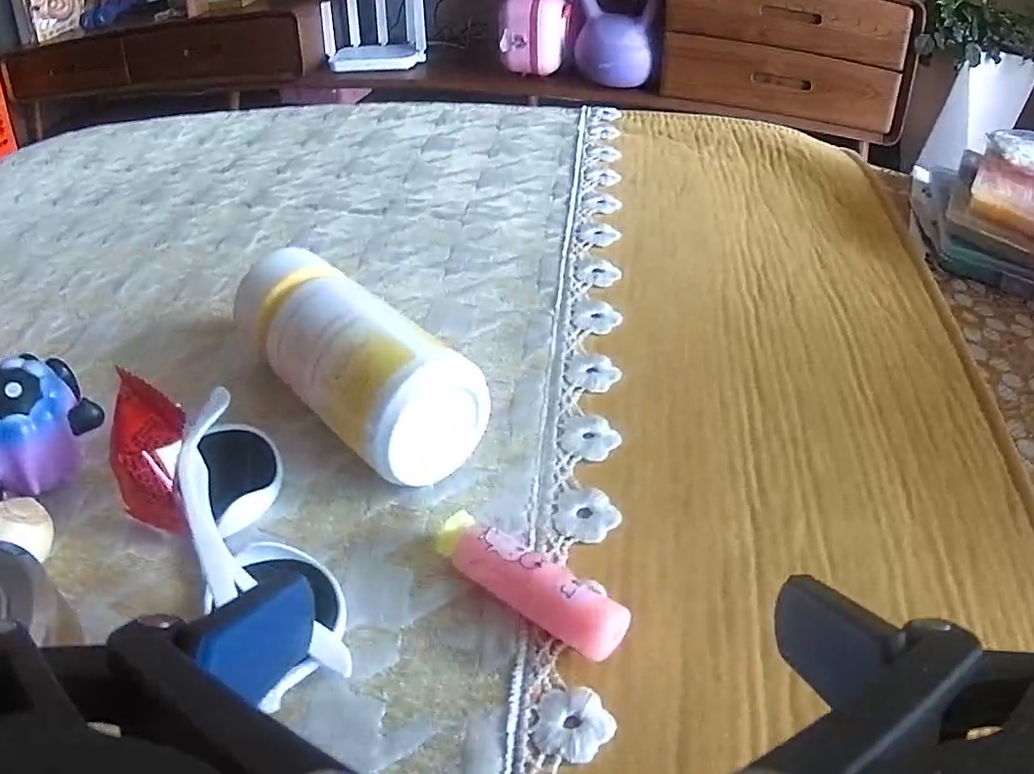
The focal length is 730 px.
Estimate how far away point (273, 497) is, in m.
0.228
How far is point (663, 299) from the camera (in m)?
0.315
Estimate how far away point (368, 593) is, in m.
0.204
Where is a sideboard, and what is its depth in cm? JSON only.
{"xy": [465, 25], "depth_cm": 167.6}
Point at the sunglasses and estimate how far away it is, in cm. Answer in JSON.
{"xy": [240, 516], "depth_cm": 21.7}
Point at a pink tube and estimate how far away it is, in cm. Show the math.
Pixel: (539, 588)
Edges: (514, 611), (551, 555)
Span in the image = sqrt((551 - 514)**2 + (611 - 555)**2) = 67 px
True span ~ 1.9 cm
Depth = focal length * true span / span in the image = 730 * 1.9 / 67 = 20.7 cm
